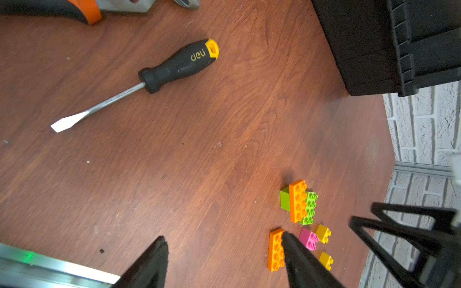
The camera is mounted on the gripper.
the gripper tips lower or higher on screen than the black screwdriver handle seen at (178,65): lower
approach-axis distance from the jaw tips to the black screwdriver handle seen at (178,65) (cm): 11
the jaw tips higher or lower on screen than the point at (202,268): higher
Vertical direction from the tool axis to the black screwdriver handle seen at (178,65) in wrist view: up
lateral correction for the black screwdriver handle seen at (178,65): left
